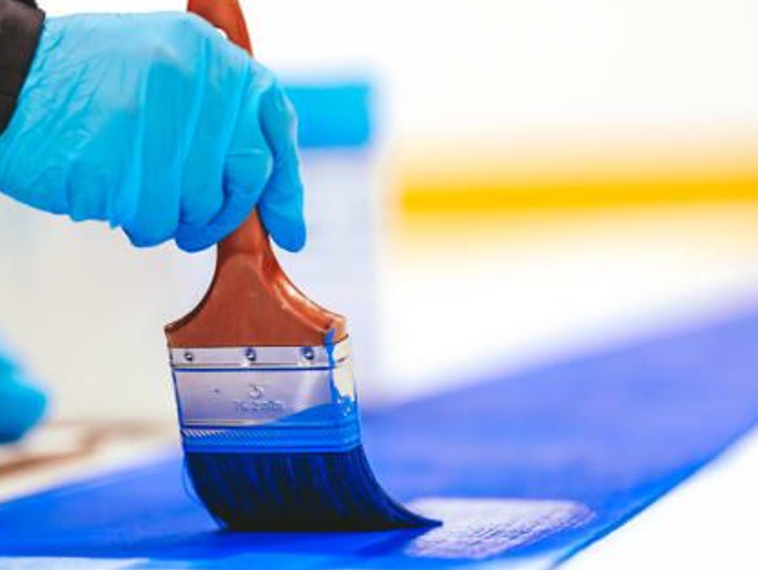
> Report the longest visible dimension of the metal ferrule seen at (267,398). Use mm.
74 millimetres end to end.
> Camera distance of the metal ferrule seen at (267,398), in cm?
Roughly 83.3 centimetres from the viewpoint.
